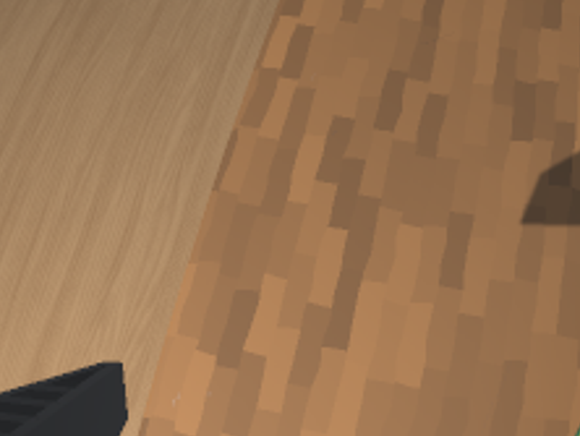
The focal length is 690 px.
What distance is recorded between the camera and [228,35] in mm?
1078

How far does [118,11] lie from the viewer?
44.79 inches

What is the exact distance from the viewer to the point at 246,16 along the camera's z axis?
1089mm

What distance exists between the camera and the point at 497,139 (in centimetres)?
24.9

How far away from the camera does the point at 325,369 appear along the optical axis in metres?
0.224

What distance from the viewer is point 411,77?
0.872ft

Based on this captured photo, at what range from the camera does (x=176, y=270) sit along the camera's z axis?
0.923m

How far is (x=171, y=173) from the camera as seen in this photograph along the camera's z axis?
98.6 centimetres

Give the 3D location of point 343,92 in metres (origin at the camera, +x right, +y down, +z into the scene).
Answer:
(0.021, -0.049, 0.267)

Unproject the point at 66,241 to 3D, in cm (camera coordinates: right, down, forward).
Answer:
(-32.6, 3.5, 96.6)

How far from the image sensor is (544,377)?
21.1cm
